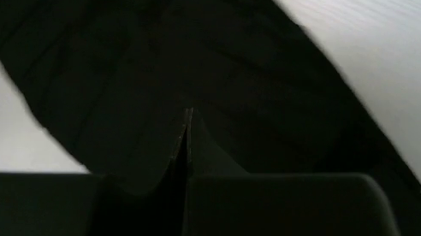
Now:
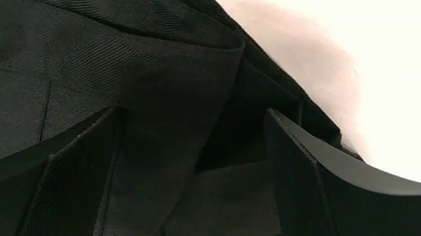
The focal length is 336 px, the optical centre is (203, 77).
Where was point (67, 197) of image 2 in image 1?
on the gripper
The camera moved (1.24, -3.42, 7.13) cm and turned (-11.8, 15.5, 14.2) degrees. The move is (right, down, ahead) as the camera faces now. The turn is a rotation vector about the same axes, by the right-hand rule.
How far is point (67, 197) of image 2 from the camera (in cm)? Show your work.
Same point in image 1: it moves with the camera, so can't triangulate
Estimated depth ≈ 9.7 cm
